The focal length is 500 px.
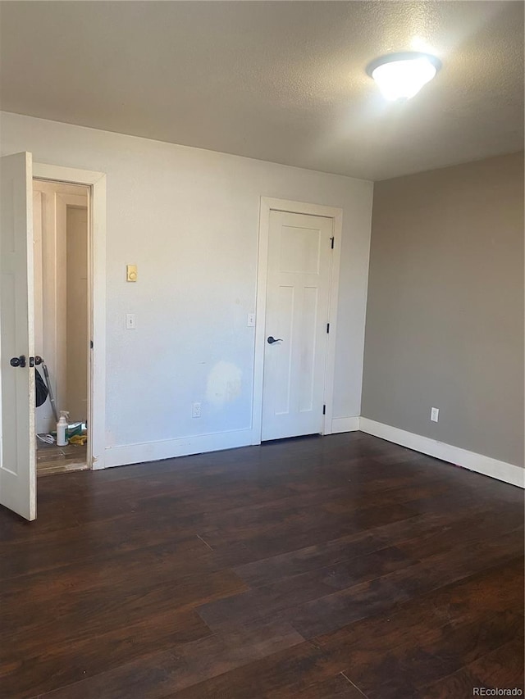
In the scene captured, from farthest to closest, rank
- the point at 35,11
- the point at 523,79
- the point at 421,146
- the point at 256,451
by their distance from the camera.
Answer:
the point at 256,451 → the point at 421,146 → the point at 523,79 → the point at 35,11

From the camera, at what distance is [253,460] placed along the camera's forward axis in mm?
4070

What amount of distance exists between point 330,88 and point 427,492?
2.68 meters

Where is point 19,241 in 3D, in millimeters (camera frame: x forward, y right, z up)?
(2754, -1343, 598)

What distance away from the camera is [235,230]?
4082mm

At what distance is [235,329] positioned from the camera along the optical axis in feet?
13.8

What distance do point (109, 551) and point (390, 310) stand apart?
3.23 m

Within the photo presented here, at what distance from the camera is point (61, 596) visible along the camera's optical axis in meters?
2.20

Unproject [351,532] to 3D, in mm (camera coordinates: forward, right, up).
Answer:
(2908, 519, -1067)

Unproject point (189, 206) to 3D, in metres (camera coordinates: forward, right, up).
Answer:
(3.84, -0.57, 1.10)

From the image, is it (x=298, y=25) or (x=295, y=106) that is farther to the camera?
(x=295, y=106)

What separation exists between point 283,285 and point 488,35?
262cm

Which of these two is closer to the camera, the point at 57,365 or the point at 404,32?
the point at 404,32

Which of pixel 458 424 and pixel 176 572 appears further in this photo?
pixel 458 424

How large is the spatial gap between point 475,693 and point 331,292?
11.2 feet

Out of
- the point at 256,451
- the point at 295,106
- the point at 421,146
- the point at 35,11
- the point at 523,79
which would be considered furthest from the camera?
the point at 256,451

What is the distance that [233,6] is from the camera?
72.7 inches

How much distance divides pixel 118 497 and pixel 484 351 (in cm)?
288

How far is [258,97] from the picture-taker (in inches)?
106

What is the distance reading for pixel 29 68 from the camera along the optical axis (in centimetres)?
247

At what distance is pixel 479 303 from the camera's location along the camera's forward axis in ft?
12.7

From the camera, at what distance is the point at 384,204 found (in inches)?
185

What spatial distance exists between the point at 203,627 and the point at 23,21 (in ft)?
8.48
